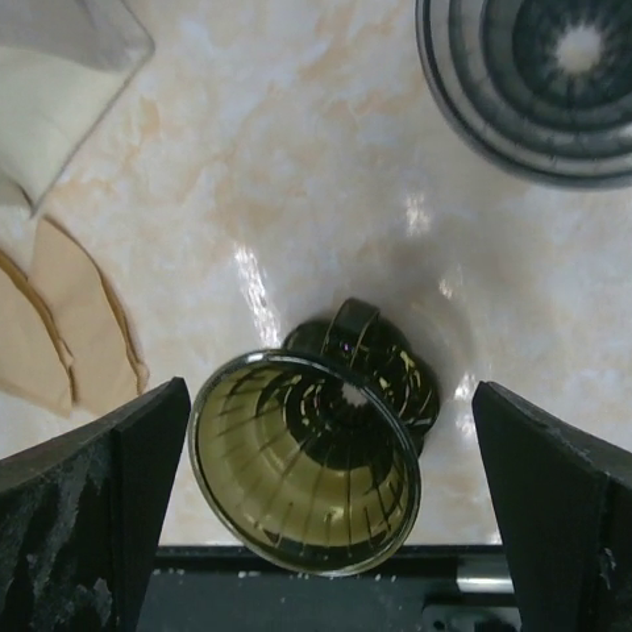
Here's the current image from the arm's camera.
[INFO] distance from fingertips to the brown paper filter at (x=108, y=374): 0.249 meters
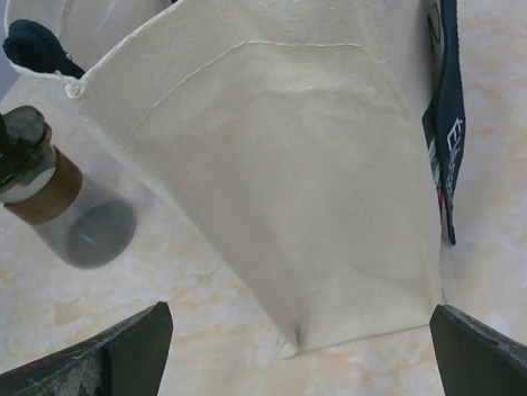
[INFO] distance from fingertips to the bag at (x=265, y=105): 0.108 meters
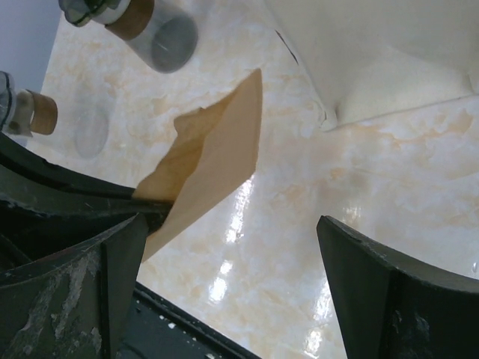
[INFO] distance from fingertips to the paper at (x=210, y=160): 0.034 meters
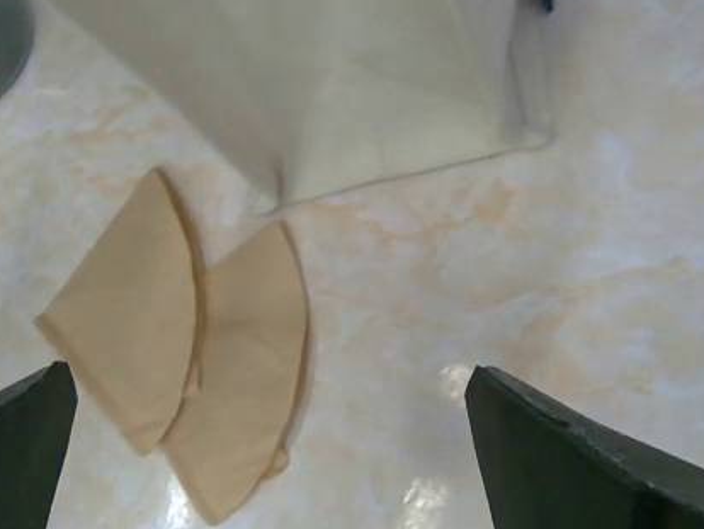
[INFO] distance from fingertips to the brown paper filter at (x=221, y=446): 0.194 meters
